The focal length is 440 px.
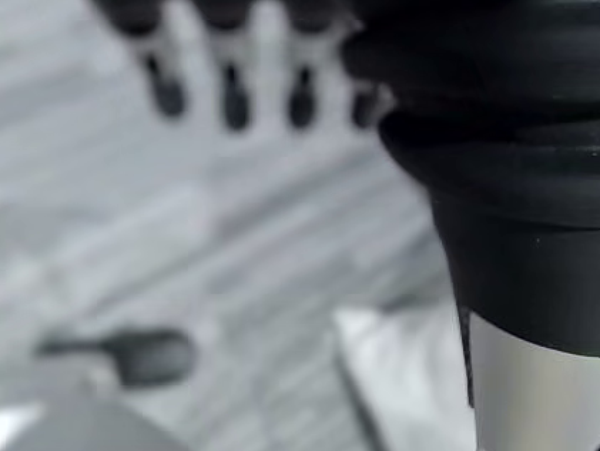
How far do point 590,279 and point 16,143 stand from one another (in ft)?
2.086

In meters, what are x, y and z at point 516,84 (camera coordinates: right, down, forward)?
(0.032, -0.021, 0.066)

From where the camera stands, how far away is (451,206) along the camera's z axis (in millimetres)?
91

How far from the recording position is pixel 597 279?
10.3cm

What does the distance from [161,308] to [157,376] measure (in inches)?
3.07

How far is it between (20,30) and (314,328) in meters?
0.570

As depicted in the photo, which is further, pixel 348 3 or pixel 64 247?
pixel 64 247

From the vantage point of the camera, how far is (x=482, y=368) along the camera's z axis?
113mm

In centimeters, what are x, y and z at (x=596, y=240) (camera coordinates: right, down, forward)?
(6.3, 0.3, 9.8)

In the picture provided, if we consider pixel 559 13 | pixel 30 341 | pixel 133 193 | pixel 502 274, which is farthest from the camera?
pixel 133 193

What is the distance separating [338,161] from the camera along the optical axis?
0.671 metres

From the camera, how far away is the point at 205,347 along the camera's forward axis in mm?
561

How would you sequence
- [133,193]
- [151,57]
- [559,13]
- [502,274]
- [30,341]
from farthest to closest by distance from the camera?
[133,193], [30,341], [151,57], [502,274], [559,13]

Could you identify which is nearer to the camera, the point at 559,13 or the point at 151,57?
the point at 559,13

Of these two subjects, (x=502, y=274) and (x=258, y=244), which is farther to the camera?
(x=258, y=244)

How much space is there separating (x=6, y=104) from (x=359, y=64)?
636mm

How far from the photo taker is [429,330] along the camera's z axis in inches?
20.05

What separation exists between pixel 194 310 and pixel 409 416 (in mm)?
280

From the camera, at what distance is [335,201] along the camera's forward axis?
0.654 meters

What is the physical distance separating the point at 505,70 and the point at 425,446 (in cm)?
49.7

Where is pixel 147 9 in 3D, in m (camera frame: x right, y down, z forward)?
(-0.033, -0.047, 0.095)

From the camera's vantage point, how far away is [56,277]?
53.6 centimetres

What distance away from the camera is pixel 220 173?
0.620 meters
